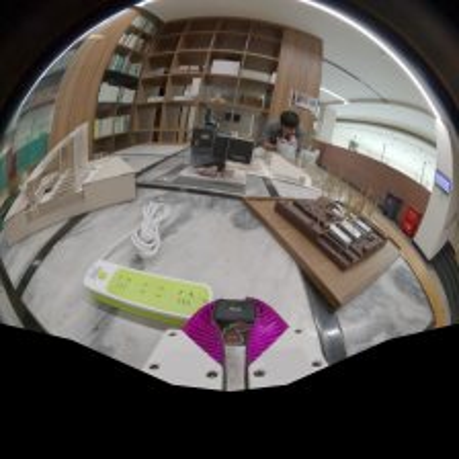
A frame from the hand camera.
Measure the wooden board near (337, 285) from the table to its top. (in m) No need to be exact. 0.02 meters
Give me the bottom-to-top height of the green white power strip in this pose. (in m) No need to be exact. 0.03 meters
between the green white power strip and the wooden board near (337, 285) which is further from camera the wooden board
